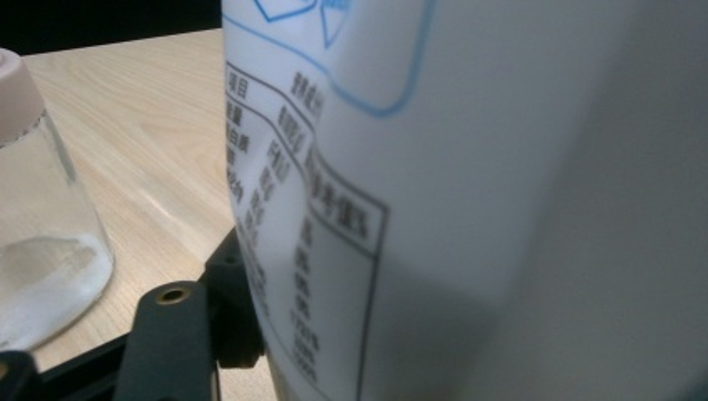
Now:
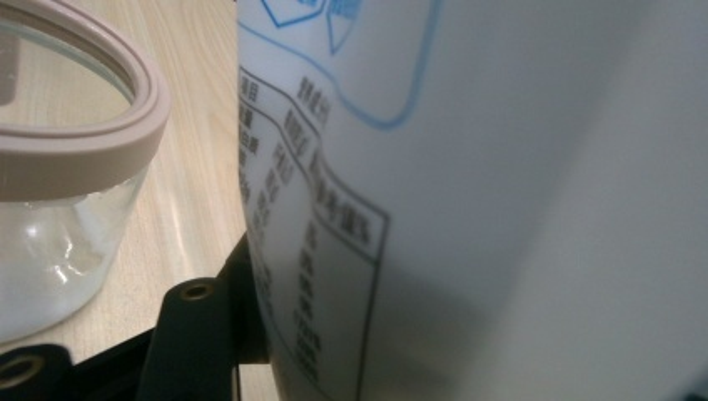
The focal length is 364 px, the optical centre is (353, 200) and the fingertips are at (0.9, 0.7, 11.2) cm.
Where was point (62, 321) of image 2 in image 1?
[79, 318]
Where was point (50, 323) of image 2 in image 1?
[68, 321]
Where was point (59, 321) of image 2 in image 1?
[75, 318]
